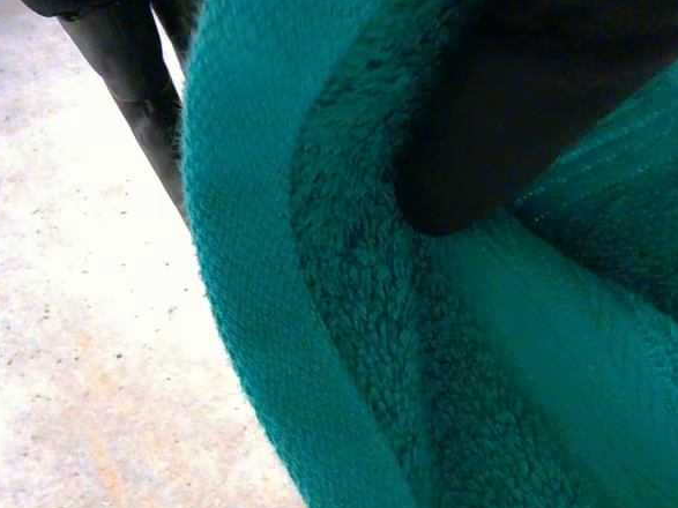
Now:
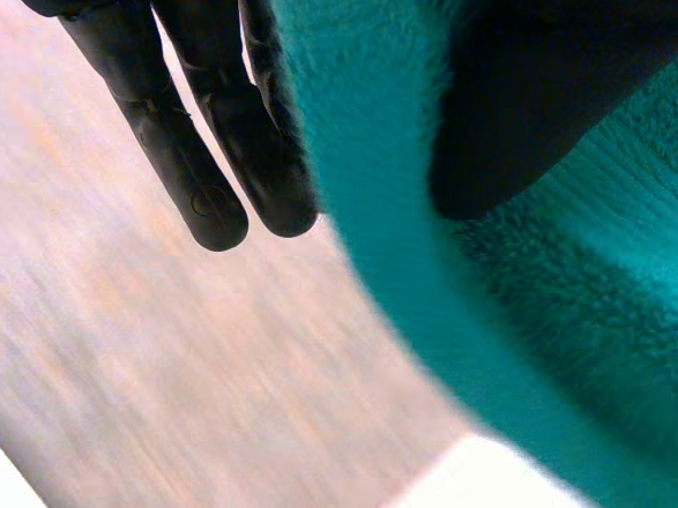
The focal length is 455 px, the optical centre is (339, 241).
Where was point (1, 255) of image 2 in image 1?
out of view
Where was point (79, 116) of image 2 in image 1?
[141, 458]
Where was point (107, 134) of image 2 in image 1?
[160, 476]
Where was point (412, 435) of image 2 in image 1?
out of view
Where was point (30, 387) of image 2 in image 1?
out of view
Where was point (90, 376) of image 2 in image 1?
out of view
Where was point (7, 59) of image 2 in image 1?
[98, 409]
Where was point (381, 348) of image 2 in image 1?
out of view
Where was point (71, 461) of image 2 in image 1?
out of view
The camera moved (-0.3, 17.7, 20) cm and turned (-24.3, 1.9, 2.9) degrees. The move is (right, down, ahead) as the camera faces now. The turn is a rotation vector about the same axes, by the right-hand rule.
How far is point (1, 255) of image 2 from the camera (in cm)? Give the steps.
In image 1: out of view, so can't triangulate
Depth by eye ≈ 49.6 cm
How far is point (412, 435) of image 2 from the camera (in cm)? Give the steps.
In image 1: out of view, so can't triangulate
Depth by eye ≈ 54.7 cm
